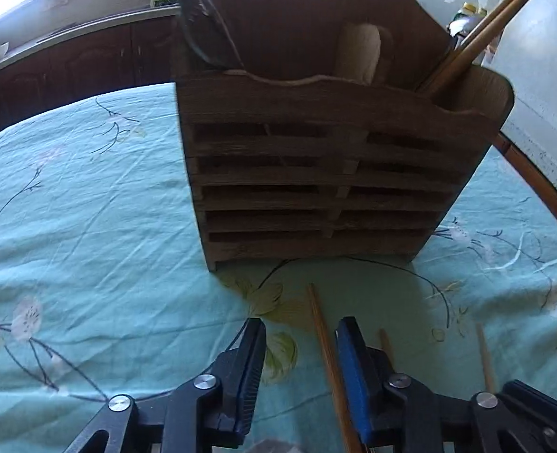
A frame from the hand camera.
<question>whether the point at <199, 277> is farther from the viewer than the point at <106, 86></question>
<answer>no</answer>
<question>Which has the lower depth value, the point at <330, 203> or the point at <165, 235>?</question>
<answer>point at <330, 203></answer>
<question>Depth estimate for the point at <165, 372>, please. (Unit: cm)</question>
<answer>12.6</answer>
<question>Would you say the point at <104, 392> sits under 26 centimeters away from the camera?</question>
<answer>yes</answer>
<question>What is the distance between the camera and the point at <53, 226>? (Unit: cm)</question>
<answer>17.8</answer>
